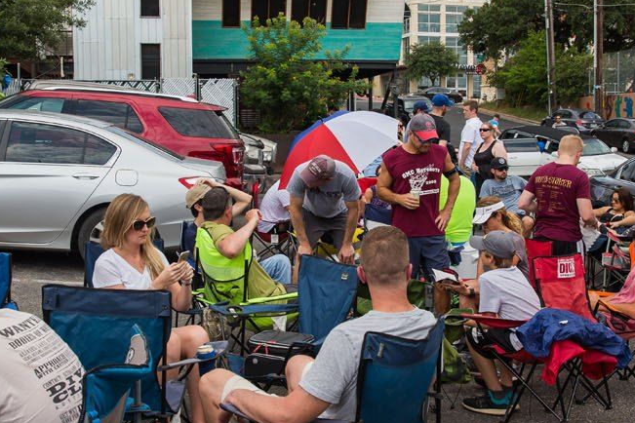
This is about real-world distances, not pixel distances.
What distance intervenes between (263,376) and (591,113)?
40106mm

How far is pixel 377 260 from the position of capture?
3494mm

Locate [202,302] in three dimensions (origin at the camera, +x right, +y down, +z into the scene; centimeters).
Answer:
(-72, 57, 550)

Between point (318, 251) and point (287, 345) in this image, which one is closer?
point (287, 345)

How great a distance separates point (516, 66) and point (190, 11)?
2936cm

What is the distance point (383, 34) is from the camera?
103 ft

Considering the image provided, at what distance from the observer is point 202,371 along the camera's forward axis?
4747mm

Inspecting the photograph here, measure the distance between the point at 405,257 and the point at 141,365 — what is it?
112cm

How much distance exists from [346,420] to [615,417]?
270cm

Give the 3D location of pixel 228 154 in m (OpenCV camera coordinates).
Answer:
(-1.12, -0.72, 11.06)

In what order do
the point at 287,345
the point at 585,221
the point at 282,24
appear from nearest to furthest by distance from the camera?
the point at 287,345 → the point at 585,221 → the point at 282,24

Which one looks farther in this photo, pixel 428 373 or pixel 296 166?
pixel 296 166

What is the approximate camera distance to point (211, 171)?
30.1 ft

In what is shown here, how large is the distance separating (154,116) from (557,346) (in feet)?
24.2

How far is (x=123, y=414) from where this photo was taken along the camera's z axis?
3393mm

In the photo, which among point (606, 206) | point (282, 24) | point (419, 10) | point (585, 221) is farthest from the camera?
point (419, 10)

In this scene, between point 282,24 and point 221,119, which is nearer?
point 221,119

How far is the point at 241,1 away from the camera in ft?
99.0

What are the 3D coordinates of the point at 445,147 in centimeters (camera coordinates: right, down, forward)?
(101, -50, 686)

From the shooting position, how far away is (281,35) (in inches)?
922

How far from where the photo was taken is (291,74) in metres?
22.9

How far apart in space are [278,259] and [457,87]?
64.2 m

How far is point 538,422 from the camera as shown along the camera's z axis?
526 centimetres
